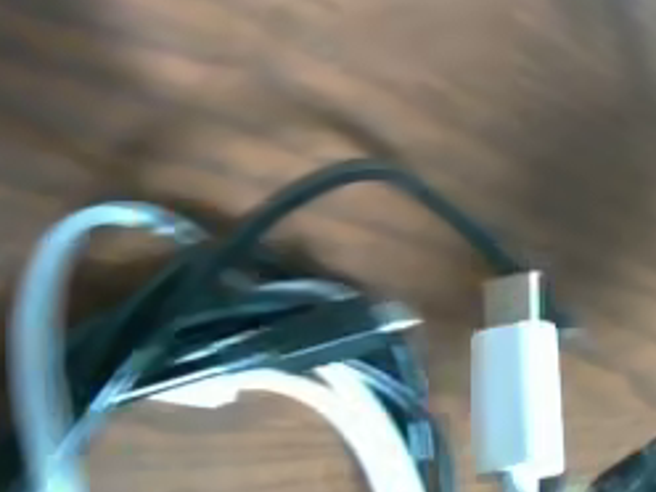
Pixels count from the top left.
Query: Say whether the surface at (x=67, y=85) sits closer to the lens than the surface at (x=287, y=154) does. Return a boolean.
Result: True
Query: Say whether the surface at (x=607, y=435) sits closer to the lens than the surface at (x=27, y=101) does. Return a boolean.
Result: False
Query: Say whether the surface at (x=149, y=62) sits closer to the lens than the surface at (x=421, y=242) does. Return a boolean.
Result: True
Query: The surface at (x=27, y=101) from the surface at (x=421, y=242), distance?
Result: Somewhere around 9.2 centimetres.
